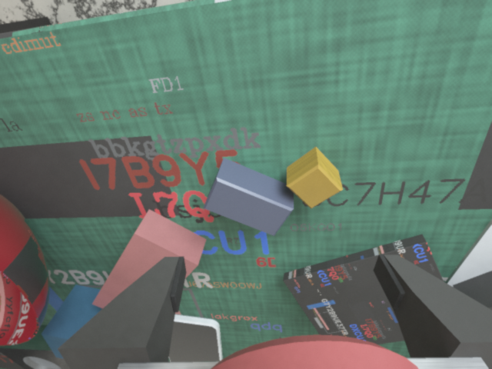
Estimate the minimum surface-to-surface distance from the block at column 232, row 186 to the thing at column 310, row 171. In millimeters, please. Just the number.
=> 7
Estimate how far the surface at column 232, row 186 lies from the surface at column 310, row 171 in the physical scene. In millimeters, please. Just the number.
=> 46
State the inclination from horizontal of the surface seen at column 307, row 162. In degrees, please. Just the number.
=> 90
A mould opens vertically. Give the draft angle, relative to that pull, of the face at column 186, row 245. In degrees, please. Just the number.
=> 0
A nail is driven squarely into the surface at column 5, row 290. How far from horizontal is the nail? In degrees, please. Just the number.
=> 45
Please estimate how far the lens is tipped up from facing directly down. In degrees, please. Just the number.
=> 37
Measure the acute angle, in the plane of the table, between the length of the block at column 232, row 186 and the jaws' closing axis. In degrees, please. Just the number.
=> 22
